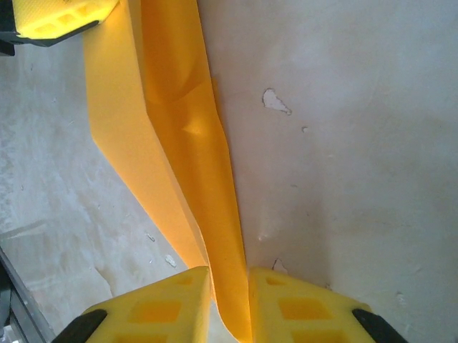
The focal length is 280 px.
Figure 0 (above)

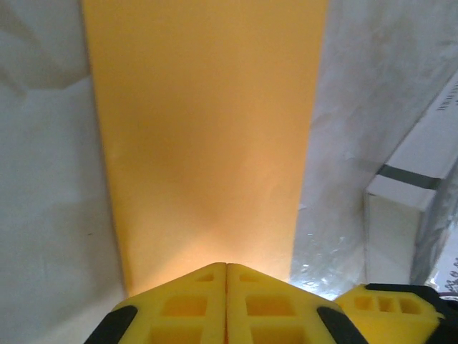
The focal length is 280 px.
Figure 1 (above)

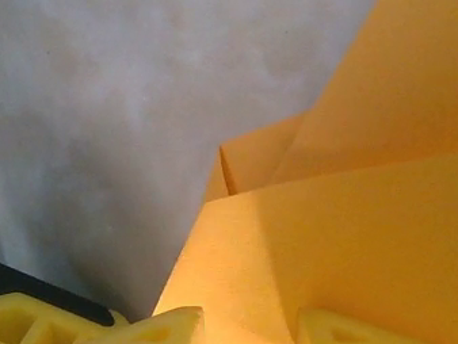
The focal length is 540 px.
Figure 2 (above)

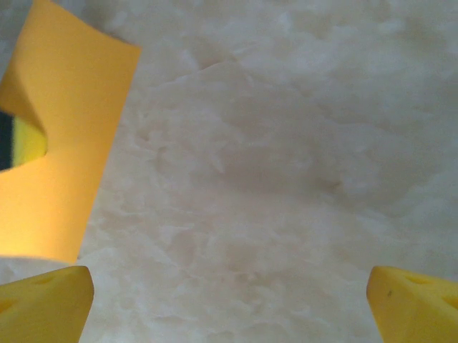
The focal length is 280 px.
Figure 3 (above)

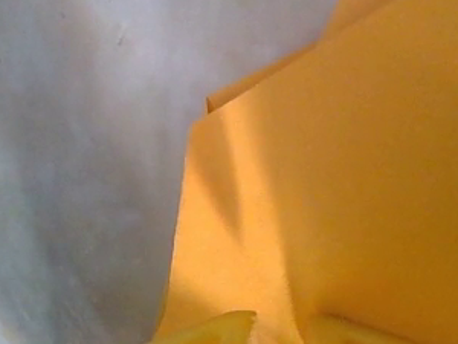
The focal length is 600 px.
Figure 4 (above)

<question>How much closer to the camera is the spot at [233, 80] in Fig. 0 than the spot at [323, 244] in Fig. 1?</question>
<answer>0.095 metres</answer>
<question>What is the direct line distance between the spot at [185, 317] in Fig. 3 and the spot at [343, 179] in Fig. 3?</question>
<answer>Approximately 0.150 metres</answer>
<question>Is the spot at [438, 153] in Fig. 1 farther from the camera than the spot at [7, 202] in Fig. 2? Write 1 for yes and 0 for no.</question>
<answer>1</answer>
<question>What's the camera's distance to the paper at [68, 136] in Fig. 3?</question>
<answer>Approximately 0.225 metres</answer>
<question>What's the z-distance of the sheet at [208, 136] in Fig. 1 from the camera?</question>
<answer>Approximately 0.098 metres</answer>
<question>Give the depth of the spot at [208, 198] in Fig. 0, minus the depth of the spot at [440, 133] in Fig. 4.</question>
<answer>0.035 metres</answer>
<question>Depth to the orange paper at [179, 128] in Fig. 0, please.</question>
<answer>Approximately 0.112 metres</answer>
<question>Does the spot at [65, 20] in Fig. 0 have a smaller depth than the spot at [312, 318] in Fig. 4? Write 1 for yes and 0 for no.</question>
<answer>0</answer>
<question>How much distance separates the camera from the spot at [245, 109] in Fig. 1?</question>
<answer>Approximately 0.106 metres</answer>
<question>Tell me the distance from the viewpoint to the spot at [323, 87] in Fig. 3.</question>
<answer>Approximately 0.213 metres</answer>
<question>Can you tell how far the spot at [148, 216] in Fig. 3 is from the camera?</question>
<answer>Approximately 0.221 metres</answer>
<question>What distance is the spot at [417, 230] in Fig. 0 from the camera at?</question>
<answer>Approximately 0.066 metres</answer>
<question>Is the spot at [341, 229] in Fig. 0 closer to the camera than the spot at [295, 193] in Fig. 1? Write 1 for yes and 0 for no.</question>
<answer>1</answer>
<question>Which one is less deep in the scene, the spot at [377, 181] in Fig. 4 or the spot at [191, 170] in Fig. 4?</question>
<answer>The spot at [377, 181] in Fig. 4</answer>
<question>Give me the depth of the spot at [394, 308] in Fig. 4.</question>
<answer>Approximately 0.078 metres</answer>
